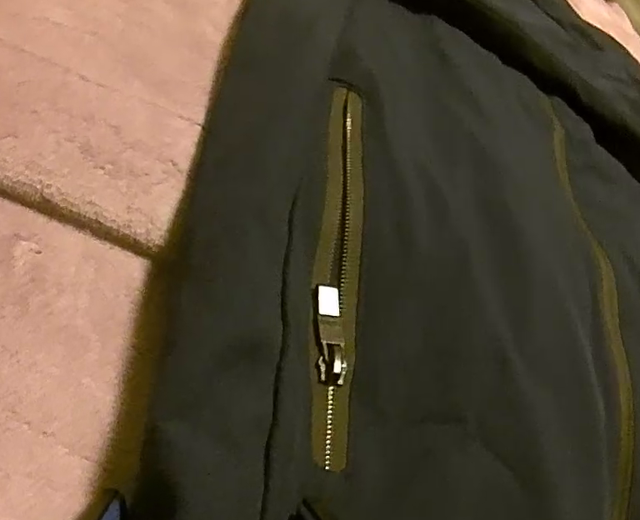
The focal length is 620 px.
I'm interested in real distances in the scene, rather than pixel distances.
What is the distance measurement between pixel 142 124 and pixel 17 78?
4.7 cm

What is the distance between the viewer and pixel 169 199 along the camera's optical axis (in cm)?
20.1

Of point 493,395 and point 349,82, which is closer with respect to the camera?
point 493,395

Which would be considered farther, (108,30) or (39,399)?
(108,30)

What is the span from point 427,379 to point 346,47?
0.159m

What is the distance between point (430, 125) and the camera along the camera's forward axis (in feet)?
0.937

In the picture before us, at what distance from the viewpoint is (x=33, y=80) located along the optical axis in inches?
7.53

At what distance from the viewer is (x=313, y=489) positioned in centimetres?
16.0

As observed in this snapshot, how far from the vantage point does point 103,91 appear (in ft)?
0.678

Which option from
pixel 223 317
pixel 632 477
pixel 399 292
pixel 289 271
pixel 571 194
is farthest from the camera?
pixel 571 194

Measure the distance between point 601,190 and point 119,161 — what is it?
0.318m

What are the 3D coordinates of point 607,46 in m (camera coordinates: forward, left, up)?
(0.575, -0.302, 0.228)

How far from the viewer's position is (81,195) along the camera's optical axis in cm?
18.1

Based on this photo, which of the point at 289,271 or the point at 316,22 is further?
the point at 316,22

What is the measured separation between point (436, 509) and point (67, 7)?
8.89 inches

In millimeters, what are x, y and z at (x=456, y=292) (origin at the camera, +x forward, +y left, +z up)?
(229, -51, -11)

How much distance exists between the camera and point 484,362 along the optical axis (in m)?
0.219

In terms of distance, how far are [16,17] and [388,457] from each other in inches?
7.96

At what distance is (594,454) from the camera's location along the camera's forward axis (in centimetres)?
24.6

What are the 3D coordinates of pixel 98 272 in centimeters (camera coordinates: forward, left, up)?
(17.6, 6.5, -0.3)

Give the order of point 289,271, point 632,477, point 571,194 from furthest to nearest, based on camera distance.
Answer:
point 571,194 > point 632,477 > point 289,271

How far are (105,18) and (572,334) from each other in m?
0.238

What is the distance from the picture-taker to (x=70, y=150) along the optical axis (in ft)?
0.611
